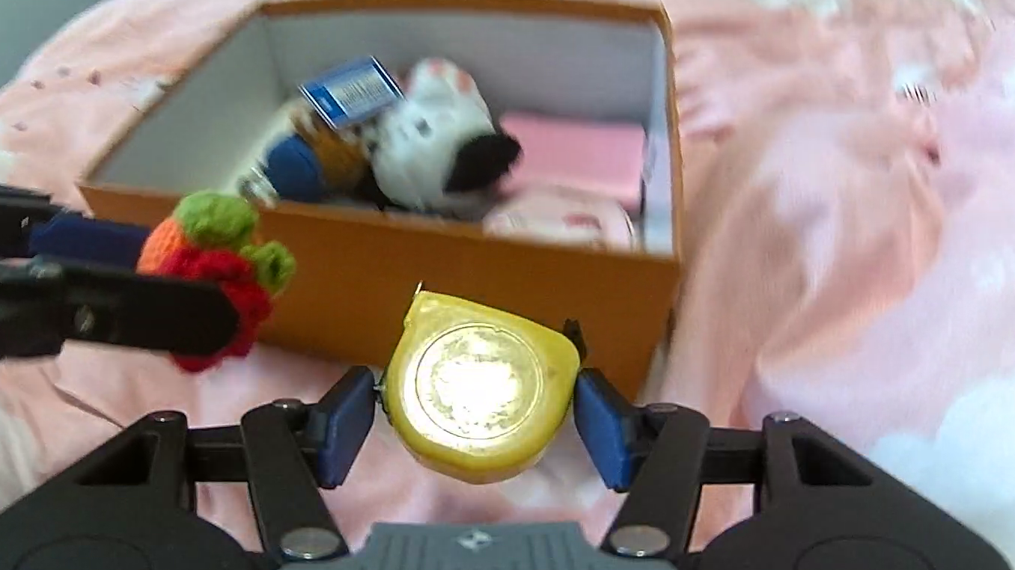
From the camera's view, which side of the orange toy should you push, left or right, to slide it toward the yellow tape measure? left
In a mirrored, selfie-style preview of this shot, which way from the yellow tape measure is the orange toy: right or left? right
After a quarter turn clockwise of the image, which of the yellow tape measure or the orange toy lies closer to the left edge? the yellow tape measure
